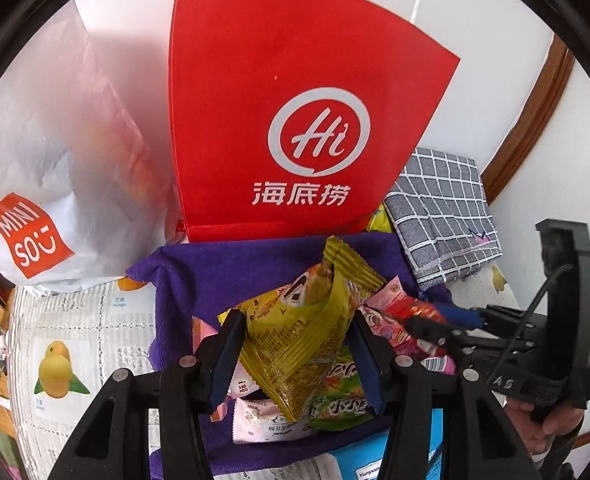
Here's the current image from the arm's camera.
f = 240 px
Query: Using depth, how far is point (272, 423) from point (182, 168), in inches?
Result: 8.2
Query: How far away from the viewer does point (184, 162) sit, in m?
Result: 0.161
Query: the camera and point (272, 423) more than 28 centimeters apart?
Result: No
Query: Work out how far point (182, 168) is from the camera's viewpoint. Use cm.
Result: 16.6
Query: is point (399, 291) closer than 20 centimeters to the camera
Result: No
